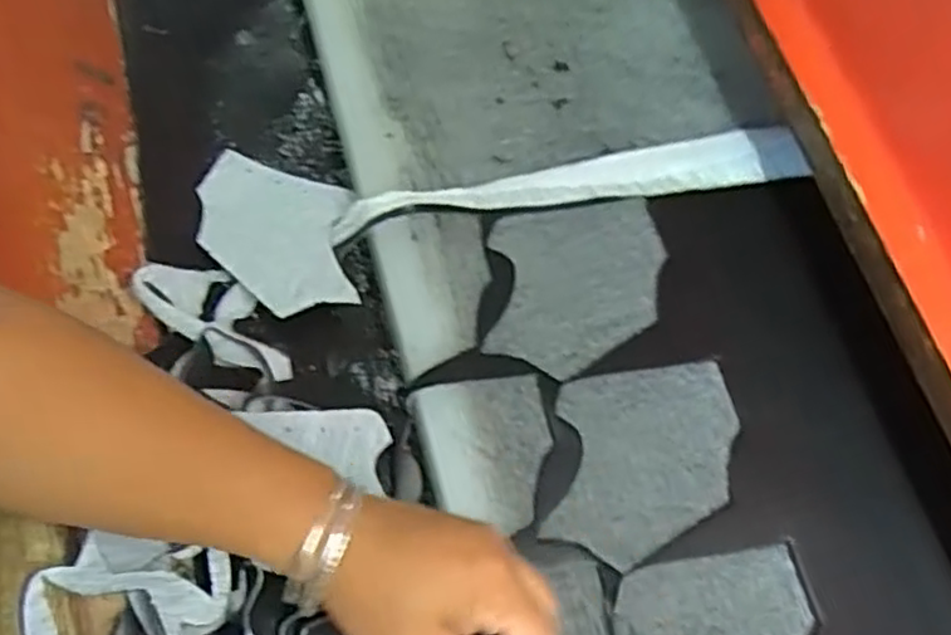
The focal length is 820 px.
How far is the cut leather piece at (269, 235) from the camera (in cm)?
52.1
